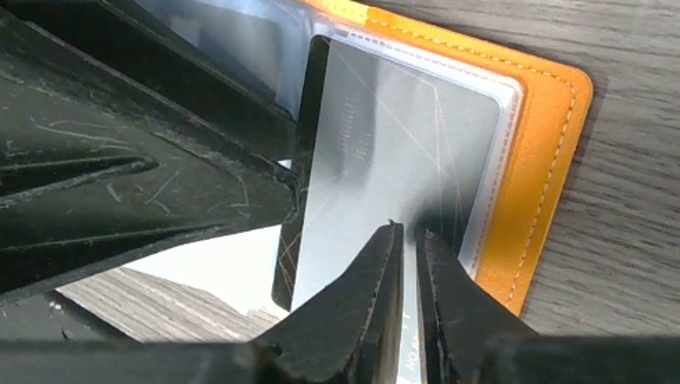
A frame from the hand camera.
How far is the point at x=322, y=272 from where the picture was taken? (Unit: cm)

~18.2 centimeters

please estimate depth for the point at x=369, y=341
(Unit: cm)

~8.4 centimeters

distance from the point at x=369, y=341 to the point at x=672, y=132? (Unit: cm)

~7.8 centimeters

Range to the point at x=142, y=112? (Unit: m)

~0.127 meters

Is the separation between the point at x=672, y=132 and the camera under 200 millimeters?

yes

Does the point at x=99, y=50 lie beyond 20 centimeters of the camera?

no

